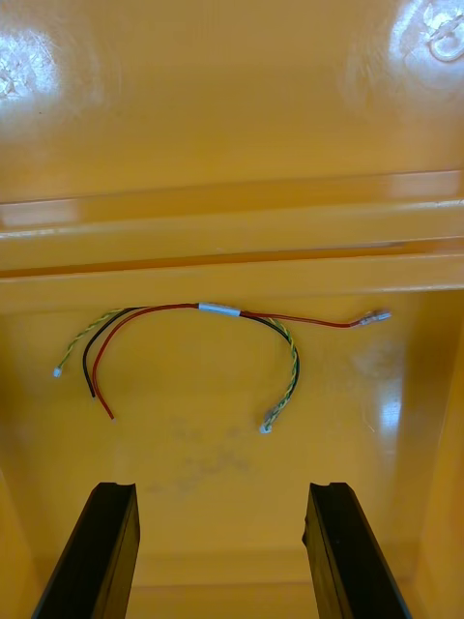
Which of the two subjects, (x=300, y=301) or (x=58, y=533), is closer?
(x=300, y=301)

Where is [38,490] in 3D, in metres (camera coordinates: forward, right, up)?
(0.268, -0.132, -0.129)

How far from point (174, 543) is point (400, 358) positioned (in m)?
0.215

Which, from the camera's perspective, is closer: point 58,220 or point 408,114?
point 58,220

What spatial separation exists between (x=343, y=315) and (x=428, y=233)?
0.088m

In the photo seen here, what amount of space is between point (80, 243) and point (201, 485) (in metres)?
0.198

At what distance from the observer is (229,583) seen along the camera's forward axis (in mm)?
306

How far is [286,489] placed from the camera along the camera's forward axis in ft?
0.878

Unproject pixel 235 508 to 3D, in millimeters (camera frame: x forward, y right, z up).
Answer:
(274, 8, -144)

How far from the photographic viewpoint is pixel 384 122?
0.594ft

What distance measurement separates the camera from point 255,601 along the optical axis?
0.300 metres

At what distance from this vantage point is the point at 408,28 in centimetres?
16.6

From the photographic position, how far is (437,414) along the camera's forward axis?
245 mm

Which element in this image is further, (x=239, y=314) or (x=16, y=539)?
(x=16, y=539)

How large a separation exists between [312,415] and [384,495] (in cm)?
9.2

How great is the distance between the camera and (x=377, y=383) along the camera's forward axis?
0.235 metres

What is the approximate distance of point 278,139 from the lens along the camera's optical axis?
18.4 centimetres
